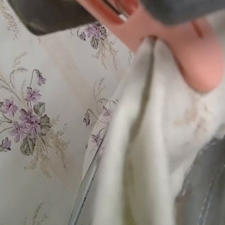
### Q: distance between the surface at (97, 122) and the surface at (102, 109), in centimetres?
2.7 centimetres.

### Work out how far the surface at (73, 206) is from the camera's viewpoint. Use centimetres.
42.9 centimetres.

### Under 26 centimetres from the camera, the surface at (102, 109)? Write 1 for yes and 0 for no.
0

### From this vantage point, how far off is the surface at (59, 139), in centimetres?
42.0 centimetres.

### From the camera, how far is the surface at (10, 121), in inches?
13.9 inches.

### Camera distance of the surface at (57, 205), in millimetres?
406 millimetres.

